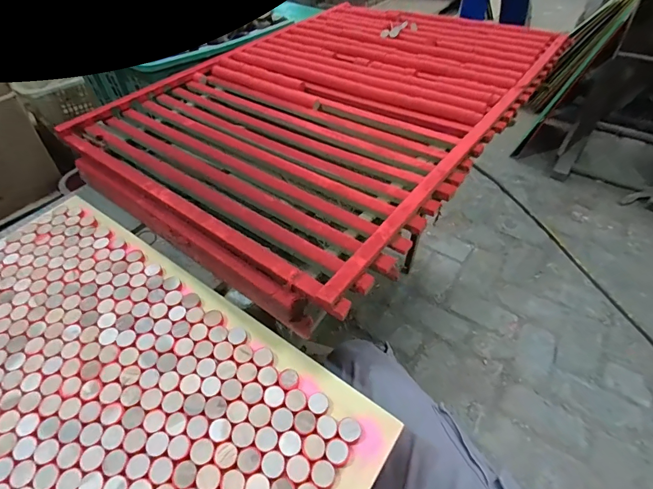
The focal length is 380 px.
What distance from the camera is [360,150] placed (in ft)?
2.009

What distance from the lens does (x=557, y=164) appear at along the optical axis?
68.39 inches

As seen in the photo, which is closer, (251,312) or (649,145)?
(251,312)

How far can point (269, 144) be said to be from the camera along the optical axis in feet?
2.076

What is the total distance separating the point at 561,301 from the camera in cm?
124.0

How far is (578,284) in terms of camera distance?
128.9 centimetres

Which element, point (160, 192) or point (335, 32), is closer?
point (160, 192)

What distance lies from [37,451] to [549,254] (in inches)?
58.79

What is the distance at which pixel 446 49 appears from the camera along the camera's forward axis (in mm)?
813

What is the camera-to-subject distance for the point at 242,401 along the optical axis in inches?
15.43

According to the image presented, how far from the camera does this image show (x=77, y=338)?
433mm

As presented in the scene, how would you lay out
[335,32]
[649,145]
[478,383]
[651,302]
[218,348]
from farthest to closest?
1. [649,145]
2. [651,302]
3. [478,383]
4. [335,32]
5. [218,348]

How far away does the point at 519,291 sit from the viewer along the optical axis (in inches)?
50.24

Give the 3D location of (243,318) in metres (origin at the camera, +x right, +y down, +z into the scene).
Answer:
(-0.101, 0.091, 0.464)

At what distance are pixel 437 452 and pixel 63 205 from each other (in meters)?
0.646

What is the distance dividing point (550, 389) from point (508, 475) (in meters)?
0.261

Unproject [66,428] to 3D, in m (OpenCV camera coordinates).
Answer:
(-0.258, 0.182, 0.370)

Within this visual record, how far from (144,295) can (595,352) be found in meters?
1.219

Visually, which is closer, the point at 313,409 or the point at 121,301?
the point at 313,409

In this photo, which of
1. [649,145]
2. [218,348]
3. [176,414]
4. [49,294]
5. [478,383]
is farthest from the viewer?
[649,145]

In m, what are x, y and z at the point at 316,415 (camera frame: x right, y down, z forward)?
(-0.010, 0.172, 0.387)

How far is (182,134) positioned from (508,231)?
1.251m

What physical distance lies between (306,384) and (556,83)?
2.130 m
